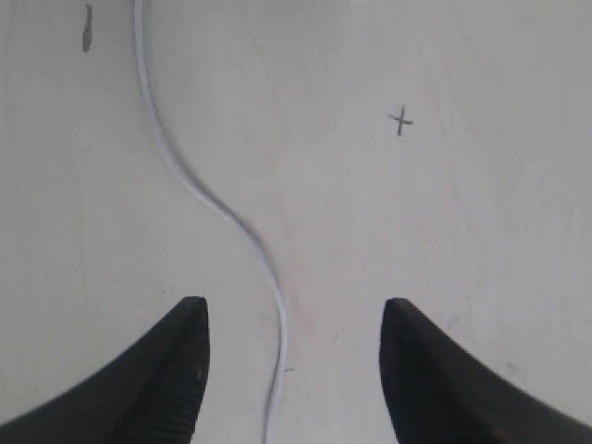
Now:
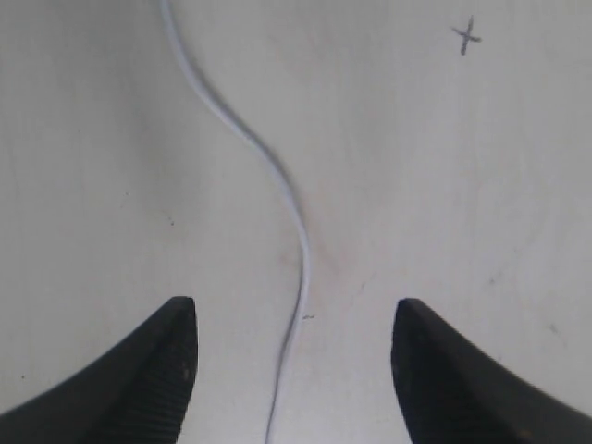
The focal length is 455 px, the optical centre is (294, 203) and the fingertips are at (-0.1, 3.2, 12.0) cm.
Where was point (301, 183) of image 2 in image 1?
[274, 253]
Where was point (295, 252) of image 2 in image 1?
[273, 312]
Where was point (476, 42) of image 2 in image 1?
[409, 124]
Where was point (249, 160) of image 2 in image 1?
[228, 233]
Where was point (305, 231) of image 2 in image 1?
[280, 293]
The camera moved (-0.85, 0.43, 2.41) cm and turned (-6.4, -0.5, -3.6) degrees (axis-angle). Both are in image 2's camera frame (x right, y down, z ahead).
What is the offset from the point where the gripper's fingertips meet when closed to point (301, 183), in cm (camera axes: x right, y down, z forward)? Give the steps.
In image 1: (274, 253)
Lens distortion: small
Corrected for the turn = (274, 253) rotated by (6.4, 0.5, 3.6) degrees = (277, 201)
Parallax in x = 277 − 301 = -24 px
Pixels from centre = 277 − 294 = -17 px
Depth = (focal length × move right − pixels from centre × move ahead) / parallax = (455 × (-0.85) − (-17) × 2.41) / (-24) = (-386.75 − (-40.97)) / (-24) = -345.78 / (-24) = 14.4 cm
Right of the camera = (x − centre x) × depth / focal length = (301 − 294) × 14.4 / 455 = 0.2 cm
Down from the camera = (y − centre y) × depth / focal length = (183 − 203) × 14.4 / 455 = -0.6 cm
From the fingertips = (right, down, depth) − fingertips = (0.2, -0.6, 14.4) − (-0.1, 3.2, 12.0) = (0.3, -3.8, 2.4) cm
Between the fingers? no
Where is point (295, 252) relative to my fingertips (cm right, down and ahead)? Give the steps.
In image 1: (273, 312)
Lens distortion: small
Corrected for the turn = (273, 312) rotated by (6.4, 0.5, 3.6) degrees = (272, 258)
Parallax in x = 272 − 295 = -23 px
Pixels from centre = 272 − 294 = -22 px
Depth = (focal length × move right − pixels from centre × move ahead) / parallax = (455 × (-0.85) − (-22) × 2.41) / (-23) = (-386.75 − (-53.02)) / (-23) = -333.73 / (-23) = 14.5 cm
Right of the camera = (x − centre x) × depth / focal length = (295 − 294) × 14.5 / 455 = 0.0 cm
Down from the camera = (y − centre y) × depth / focal length = (252 − 203) × 14.5 / 455 = 1.6 cm
From the fingertips = (right, down, depth) − fingertips = (0.0, 1.6, 14.5) − (-0.1, 3.2, 12.0) = (0.1, -1.6, 2.5) cm
Between the fingers? no
